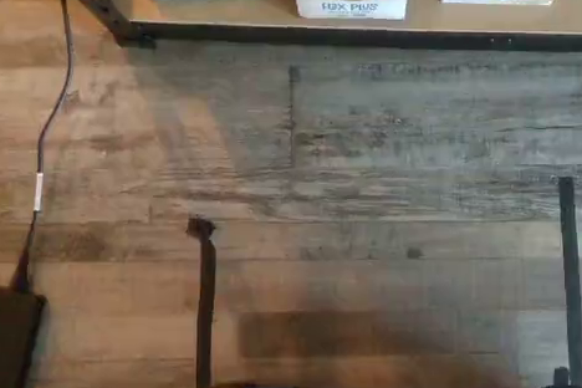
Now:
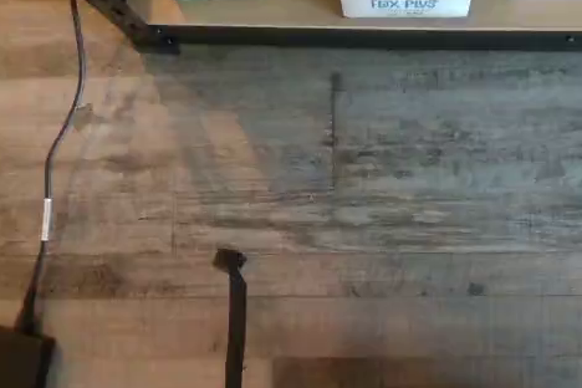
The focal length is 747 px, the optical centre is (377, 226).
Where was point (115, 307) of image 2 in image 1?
[98, 269]
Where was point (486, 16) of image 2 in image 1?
[420, 19]
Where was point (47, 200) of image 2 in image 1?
[40, 175]
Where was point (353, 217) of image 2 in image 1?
[308, 190]
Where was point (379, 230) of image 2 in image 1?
[331, 202]
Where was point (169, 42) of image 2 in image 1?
[148, 38]
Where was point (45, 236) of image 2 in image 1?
[37, 207]
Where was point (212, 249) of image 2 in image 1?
[184, 219]
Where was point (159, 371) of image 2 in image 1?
[138, 324]
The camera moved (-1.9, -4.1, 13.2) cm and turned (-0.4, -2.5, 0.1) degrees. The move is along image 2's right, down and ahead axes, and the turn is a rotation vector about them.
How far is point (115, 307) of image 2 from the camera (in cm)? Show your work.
Match in image 1: (98, 269)
Lens distortion: small
Corrected for the turn = (98, 269) rotated by (0.4, 2.5, -0.1) degrees = (135, 264)
Parallax in y = 264 - 307 = -43 px
Pixels from centre = 264 - 226 = 38 px
Depth = (focal length · move down - pixels from centre · move ahead) / parallax = (747 · (-4.1) - 38 · 13.2) / (-43) = (-3062.7 - 501.6) / (-43) = -3564.3 / (-43) = 82.9 cm
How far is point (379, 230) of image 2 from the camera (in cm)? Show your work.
Match in image 1: (331, 202)
Lens distortion: small
Corrected for the turn = (331, 202) rotated by (0.4, 2.5, -0.1) degrees = (364, 197)
Parallax in y = 197 - 230 = -33 px
Pixels from centre = 197 - 226 = -29 px
Depth = (focal length · move down - pixels from centre · move ahead) / parallax = (747 · (-4.1) - (-29) · 13.2) / (-33) = (-3062.7 - (-382.8)) / (-33) = -2679.9 / (-33) = 81.2 cm
